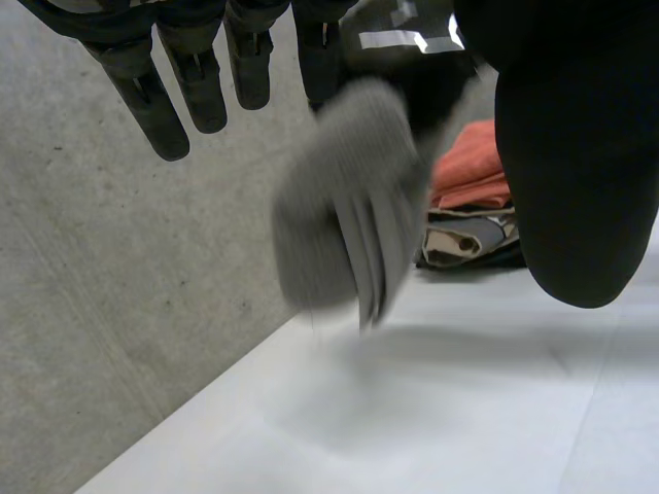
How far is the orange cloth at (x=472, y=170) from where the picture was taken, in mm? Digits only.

584

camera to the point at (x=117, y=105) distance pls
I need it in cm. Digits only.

62.3

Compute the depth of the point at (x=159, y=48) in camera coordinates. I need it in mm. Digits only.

671

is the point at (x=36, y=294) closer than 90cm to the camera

yes

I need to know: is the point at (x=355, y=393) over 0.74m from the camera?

no

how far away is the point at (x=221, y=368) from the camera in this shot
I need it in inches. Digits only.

27.3

